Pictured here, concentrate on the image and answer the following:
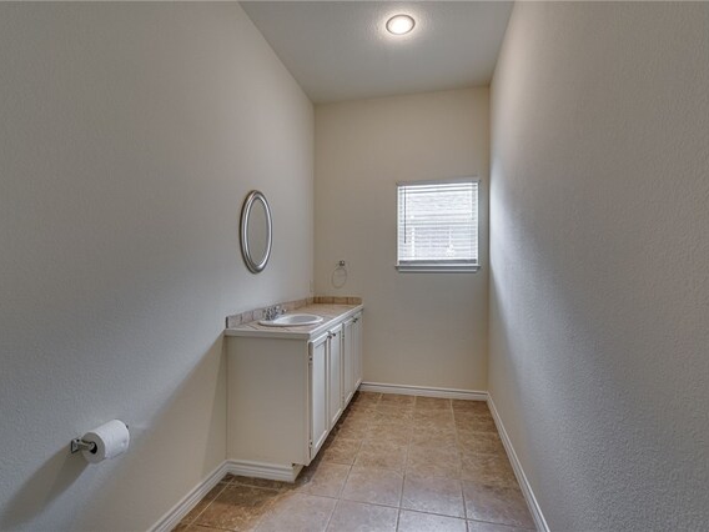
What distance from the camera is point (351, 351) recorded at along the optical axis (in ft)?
9.64

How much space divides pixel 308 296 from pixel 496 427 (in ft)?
6.63

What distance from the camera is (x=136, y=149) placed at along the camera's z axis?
1426mm

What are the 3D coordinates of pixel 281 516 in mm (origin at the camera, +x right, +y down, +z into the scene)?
(-374, 1279, 1676)

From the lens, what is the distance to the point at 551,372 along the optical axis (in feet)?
4.67

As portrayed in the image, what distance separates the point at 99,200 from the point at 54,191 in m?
0.16

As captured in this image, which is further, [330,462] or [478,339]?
[478,339]

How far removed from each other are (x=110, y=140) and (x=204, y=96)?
0.73 meters

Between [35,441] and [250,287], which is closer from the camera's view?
[35,441]

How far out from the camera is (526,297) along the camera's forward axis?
1.83m

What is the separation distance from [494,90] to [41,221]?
3174 mm

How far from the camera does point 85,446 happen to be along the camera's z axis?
1158mm

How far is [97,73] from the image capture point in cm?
125

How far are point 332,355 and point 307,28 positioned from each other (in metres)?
2.38

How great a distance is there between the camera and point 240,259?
218 centimetres

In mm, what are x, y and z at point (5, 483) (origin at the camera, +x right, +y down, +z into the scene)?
(-1041, 649, 978)

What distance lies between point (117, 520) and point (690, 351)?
1.97m

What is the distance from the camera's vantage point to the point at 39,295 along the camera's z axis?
106 centimetres

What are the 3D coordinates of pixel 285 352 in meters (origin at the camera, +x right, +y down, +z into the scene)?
(-0.42, 0.52, 1.98)

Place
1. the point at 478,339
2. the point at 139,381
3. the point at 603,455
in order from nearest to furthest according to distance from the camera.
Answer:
the point at 603,455, the point at 139,381, the point at 478,339

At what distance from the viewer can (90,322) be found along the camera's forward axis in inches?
48.0

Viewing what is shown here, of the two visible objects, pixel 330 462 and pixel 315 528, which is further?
pixel 330 462

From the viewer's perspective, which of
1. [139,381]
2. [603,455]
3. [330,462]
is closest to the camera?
[603,455]
